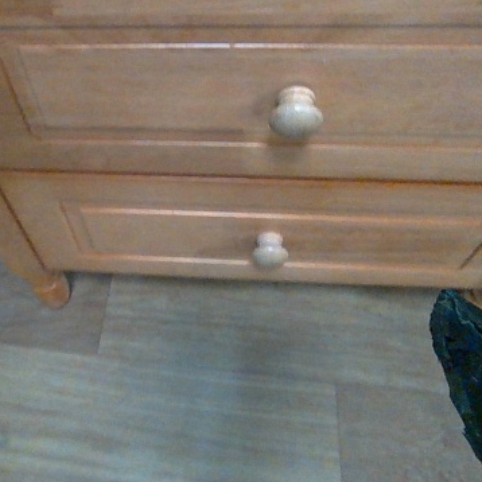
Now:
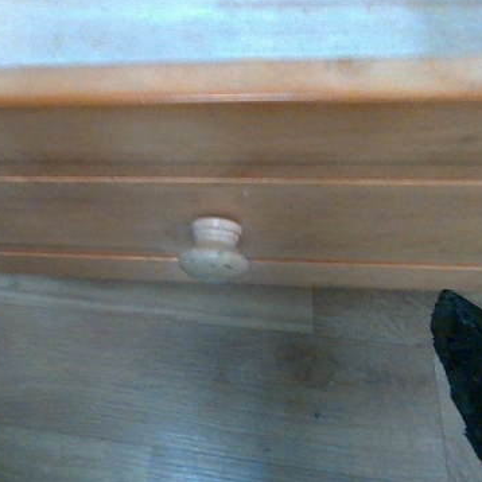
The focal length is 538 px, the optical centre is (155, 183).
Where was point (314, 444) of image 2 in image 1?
out of view
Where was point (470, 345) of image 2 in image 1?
on the gripper
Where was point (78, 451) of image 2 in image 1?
out of view
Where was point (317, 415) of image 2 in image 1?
out of view
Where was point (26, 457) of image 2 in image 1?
out of view
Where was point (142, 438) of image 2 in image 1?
out of view
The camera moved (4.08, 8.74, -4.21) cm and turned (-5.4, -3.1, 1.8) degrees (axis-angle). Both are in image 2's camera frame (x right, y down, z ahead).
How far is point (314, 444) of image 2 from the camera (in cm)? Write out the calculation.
In image 1: out of view, so can't triangulate
Depth: about 44.2 cm
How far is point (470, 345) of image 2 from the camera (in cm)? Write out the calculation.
In image 1: it moves with the camera, so can't triangulate
Depth: about 8.8 cm
